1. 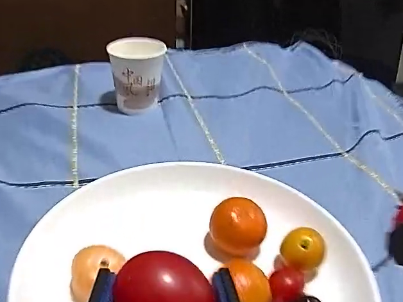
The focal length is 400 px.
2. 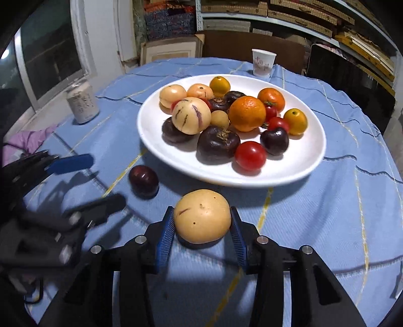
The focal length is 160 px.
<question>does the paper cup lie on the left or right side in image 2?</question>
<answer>Right.</answer>
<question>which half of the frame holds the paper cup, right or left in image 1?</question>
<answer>Left.</answer>
